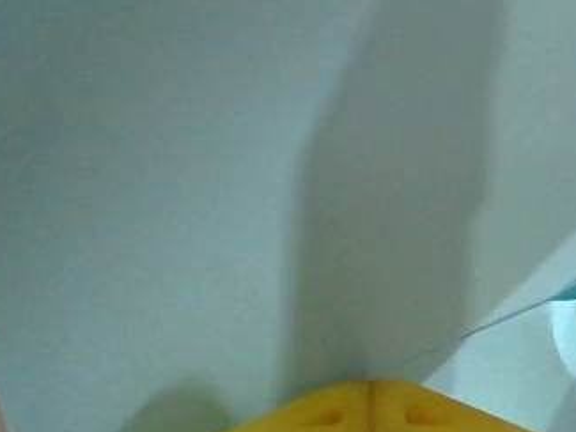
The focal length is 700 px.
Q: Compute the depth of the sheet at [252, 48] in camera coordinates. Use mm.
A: Approx. 76 mm.
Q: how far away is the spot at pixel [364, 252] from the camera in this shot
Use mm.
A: Approx. 90 mm.
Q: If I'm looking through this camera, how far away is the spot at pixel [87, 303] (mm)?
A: Approx. 75 mm.
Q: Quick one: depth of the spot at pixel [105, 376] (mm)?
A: Approx. 78 mm.
